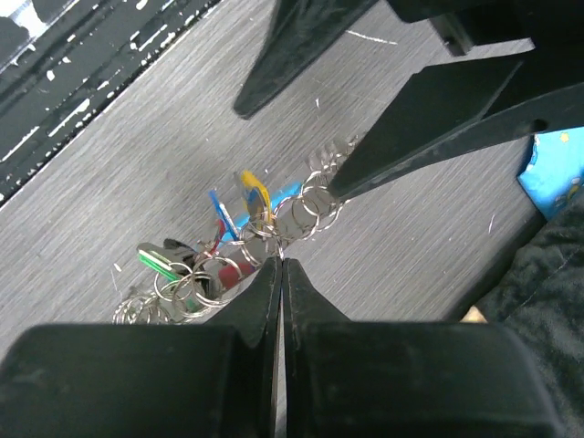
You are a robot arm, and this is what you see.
> Which is the more distant of the surface at 561,117 and the surface at 201,158?
the surface at 201,158
> Which is the more distant of the surface at 78,172 and the surface at 432,80?
the surface at 78,172
> Which is the more distant of the surface at 484,335 and the surface at 360,76?
the surface at 360,76
> Depth reading at the surface at 99,310? I need it in millimetres.
322 millimetres
